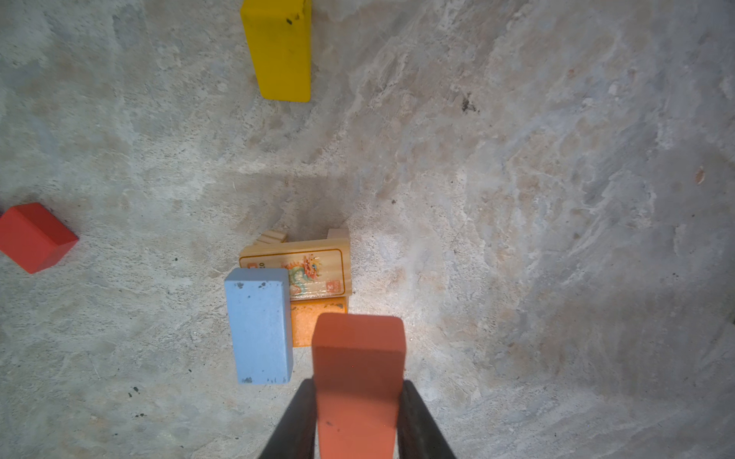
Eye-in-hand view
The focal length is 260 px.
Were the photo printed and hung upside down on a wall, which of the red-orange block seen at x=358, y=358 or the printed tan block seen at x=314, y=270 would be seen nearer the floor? the printed tan block
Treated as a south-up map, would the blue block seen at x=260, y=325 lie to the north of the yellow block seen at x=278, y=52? yes
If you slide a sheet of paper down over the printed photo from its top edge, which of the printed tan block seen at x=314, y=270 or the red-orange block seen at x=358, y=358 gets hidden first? the printed tan block
